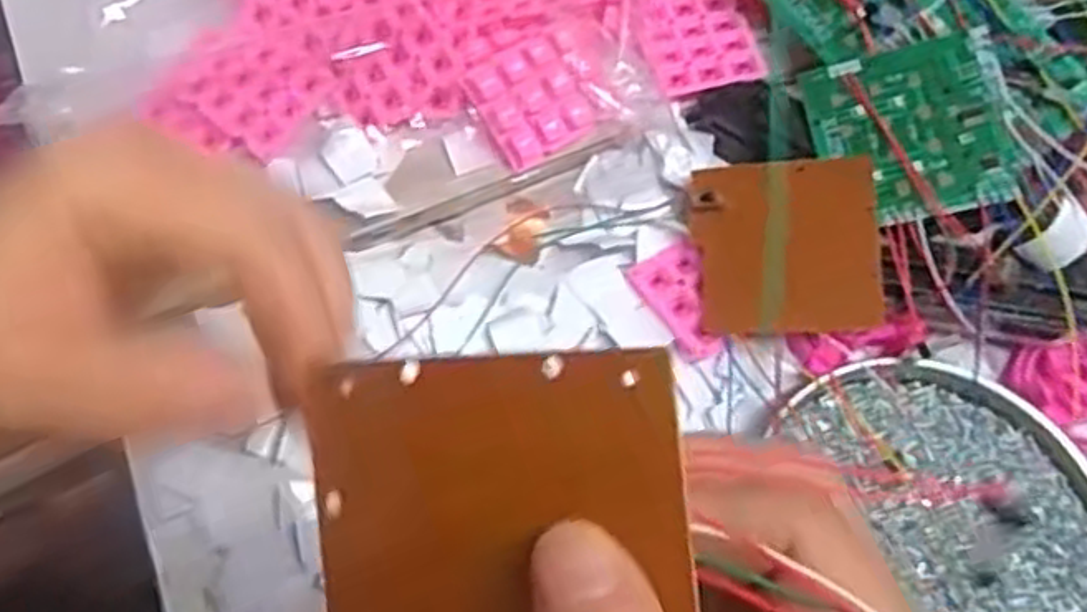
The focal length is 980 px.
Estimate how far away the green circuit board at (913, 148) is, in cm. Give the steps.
Edges: (816, 154), (1009, 106)
Real size: about 8.1 cm
Size in the image = sqrt((1009 - 816)^2 + (154 - 106)^2) = 199 px
Depth = focal length * real size / size in the image = 980 * 8.1 / 199 = 39.9 cm
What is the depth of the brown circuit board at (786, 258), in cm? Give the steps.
Edges: (690, 237), (880, 237)
Real size: about 7.7 cm
Size in the image = 880 - 690 = 190 px
Depth = focal length * real size / size in the image = 980 * 7.7 / 190 = 39.7 cm
